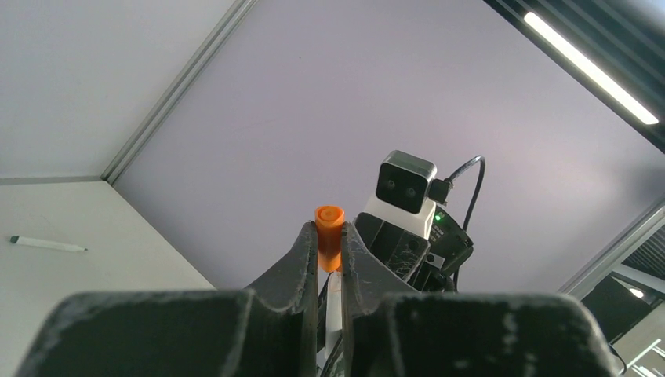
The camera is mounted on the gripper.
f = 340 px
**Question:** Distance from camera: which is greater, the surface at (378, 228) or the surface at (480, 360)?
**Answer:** surface at (378, 228)

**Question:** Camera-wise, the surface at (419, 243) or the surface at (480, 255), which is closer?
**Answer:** surface at (419, 243)

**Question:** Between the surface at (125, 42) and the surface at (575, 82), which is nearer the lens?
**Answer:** surface at (125, 42)

